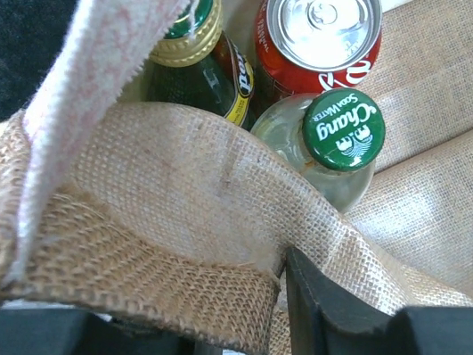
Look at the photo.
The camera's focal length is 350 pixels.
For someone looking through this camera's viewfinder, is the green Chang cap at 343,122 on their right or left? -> Right.
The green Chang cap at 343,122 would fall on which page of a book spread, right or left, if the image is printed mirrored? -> Left.
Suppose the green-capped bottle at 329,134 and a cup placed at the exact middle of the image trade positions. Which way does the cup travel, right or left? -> Right.
